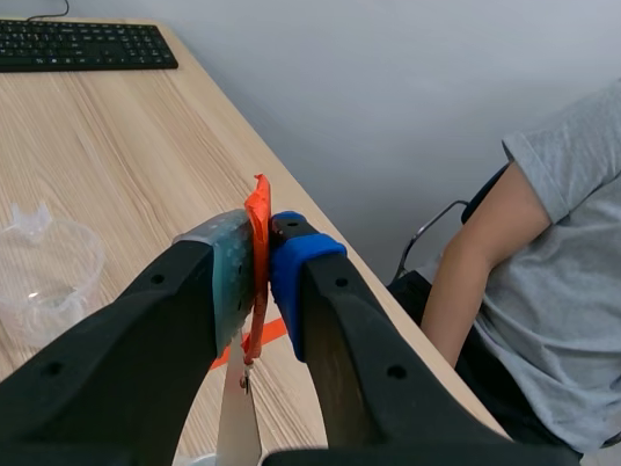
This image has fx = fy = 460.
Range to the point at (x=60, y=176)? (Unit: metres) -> about 0.531 m
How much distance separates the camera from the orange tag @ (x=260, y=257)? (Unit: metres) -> about 0.123 m
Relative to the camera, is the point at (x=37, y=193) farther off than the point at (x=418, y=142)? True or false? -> false
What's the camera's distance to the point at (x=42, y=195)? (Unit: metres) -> about 0.506 m
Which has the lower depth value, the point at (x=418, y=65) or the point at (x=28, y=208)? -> the point at (x=28, y=208)
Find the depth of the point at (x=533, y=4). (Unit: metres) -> about 0.748 m
